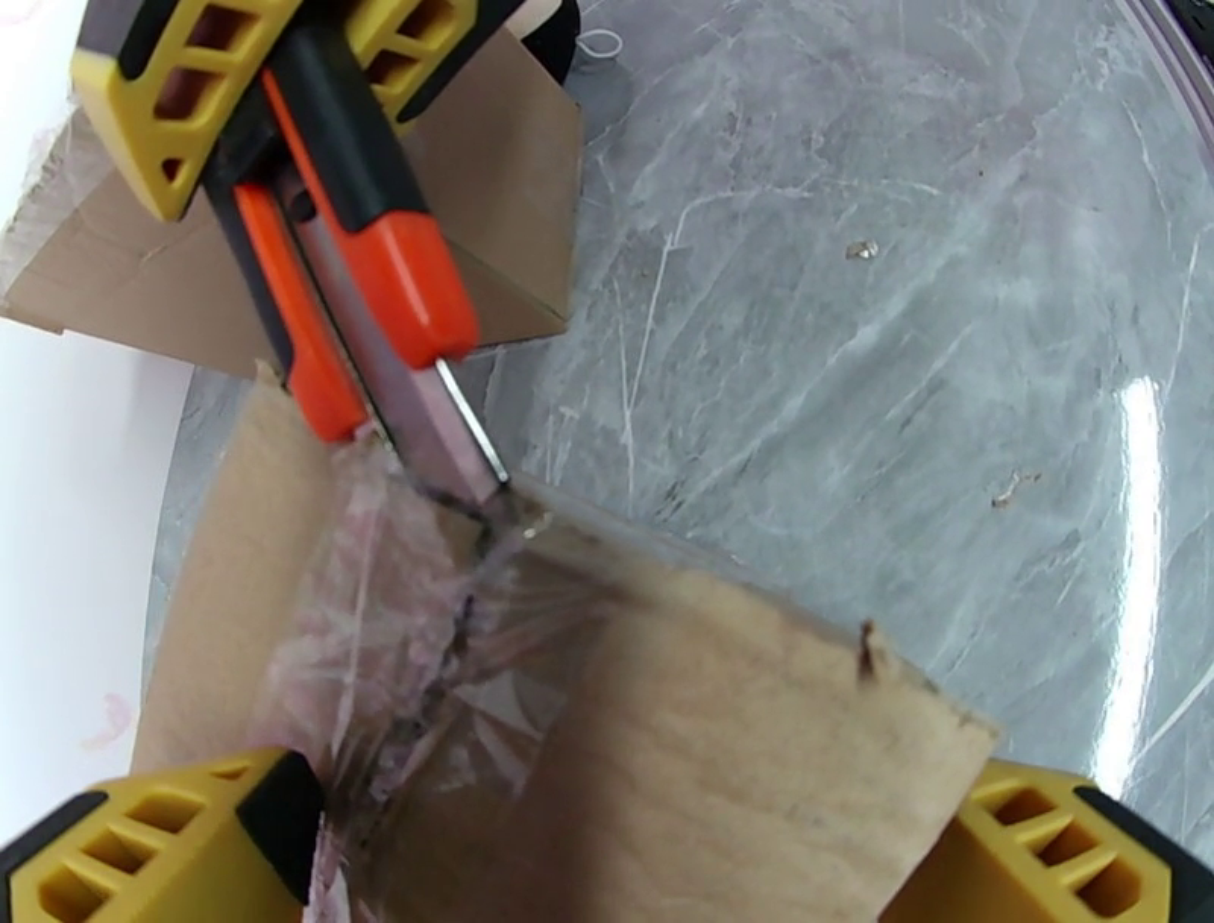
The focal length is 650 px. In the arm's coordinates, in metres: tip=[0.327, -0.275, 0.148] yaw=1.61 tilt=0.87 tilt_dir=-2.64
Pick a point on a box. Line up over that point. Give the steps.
Box: pixel (713, 730)
Going straight down, the gripper lands at: (607, 789)
Error right in the picture ≈ 0.024 m
Error up in the picture ≈ 0.013 m
Picture right, in the arm's axes = (cos(yaw), sin(yaw)) = (cos(1.61), sin(1.61)) = (-0.039, 0.999)
Picture up, in the arm's axes = (-sin(yaw), cos(yaw)) = (-0.999, -0.039)
Move = error right · picture right + error up · picture up = 0.024 · (-0.039, 0.999) + 0.013 · (-0.999, -0.039) = (-0.014, 0.023) m
Goal = tip + move = (0.327, -0.275) + (-0.014, 0.023) = (0.313, -0.252) m
Distance to move = √((-0.014)² + 0.023²) = 0.027 m
Already lined up (within 0.02 m)? 0.027 ≥ 0.02, so no
